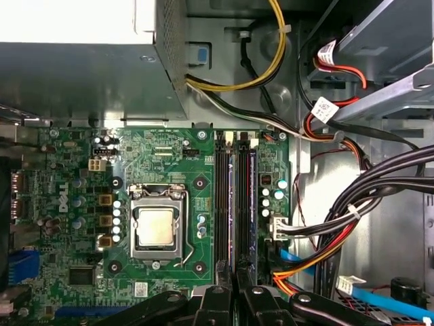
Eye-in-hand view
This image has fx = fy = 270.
line length the green motherboard at [169, 156] to point [185, 87]: 0.062 m
spatial distance point [157, 107] to point [346, 230]: 0.166 m
depth at the green motherboard at [169, 156]: 0.242 m
point [346, 230] distance from lens: 0.191 m
point [337, 313] to point [134, 83] dist: 0.140 m
estimated depth of point [337, 313]: 0.089 m
which farther point [185, 87] vs point [134, 83]: point [185, 87]
lens-to-point [34, 57] distance: 0.113 m
